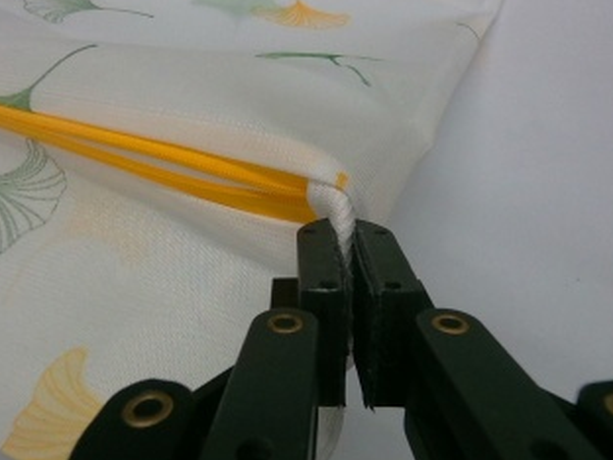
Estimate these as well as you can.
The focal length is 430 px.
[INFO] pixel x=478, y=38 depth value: 24.5 centimeters
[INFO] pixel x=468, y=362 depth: 6.0 centimeters
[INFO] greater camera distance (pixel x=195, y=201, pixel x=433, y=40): pixel x=433, y=40
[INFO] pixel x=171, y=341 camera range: 13.9 centimeters
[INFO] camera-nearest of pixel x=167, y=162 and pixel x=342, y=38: pixel x=167, y=162
